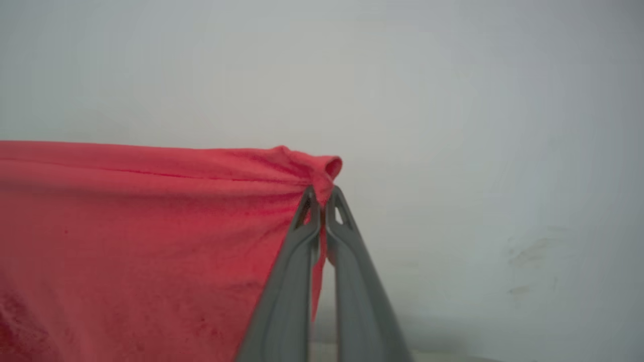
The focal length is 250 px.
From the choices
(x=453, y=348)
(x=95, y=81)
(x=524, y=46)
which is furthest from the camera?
(x=453, y=348)

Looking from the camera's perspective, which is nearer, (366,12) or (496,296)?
(366,12)

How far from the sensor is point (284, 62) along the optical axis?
13.65 inches

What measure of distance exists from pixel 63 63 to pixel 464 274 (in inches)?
28.83

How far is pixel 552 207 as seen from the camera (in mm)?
344

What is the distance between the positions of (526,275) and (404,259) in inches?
8.22

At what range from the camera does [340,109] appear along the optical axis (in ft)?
1.168

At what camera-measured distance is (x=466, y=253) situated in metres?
0.393

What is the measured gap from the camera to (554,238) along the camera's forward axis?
14.35 inches

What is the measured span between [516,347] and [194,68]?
0.787 m

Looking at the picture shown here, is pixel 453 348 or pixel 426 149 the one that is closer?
pixel 426 149

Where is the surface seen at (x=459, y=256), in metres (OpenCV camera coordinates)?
(0.225, 0.126, 0.396)

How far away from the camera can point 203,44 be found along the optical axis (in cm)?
34.7

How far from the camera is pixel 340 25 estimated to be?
0.325 m

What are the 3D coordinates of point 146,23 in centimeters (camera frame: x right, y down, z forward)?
(-25.1, -22.4, 34.3)

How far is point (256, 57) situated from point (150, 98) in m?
0.180

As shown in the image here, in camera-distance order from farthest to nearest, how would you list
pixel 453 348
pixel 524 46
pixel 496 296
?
pixel 453 348, pixel 496 296, pixel 524 46

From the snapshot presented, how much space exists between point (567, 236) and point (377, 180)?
0.308 m

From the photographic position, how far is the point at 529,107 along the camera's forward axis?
0.333 metres

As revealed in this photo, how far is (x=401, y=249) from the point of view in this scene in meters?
0.400

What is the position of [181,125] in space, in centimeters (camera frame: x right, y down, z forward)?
(-21.5, -8.3, 37.8)

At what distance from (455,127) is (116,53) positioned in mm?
510

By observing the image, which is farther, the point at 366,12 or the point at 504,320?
the point at 504,320
